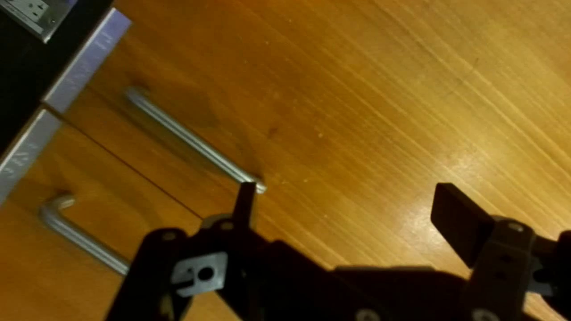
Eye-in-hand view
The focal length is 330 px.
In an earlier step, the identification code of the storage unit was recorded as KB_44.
Prompt: If I drew a straight line from the wooden cabinet door @ (357, 112) to the metal bar handle @ (192, 140), how long would it be in centimetres?
Response: about 11.3 centimetres

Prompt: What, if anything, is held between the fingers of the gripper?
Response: The gripper is not holding anything between its fingers.

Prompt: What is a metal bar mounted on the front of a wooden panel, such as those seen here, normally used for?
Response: Pulling the panel open

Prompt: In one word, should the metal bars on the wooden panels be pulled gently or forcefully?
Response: Gently

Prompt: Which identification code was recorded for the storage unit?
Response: The recorded identification code was KB_44.

Prompt: What distance is point (283, 103) from the camera at in centimetres?
Response: about 22.1 centimetres

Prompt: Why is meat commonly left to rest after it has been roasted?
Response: Resting allows the juices to redistribute, so that the meat remains moist when it is carved.

